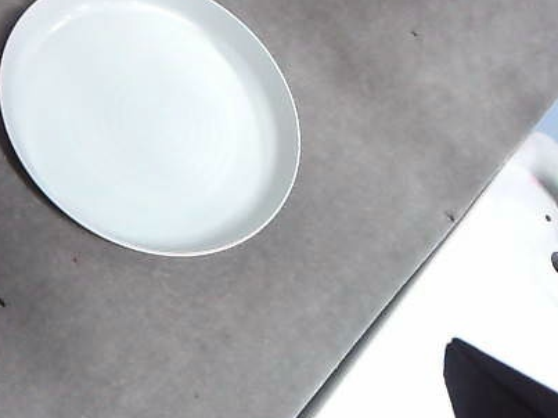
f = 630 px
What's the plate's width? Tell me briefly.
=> Approximately 188mm.
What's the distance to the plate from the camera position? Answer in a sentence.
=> I'd say 387mm.
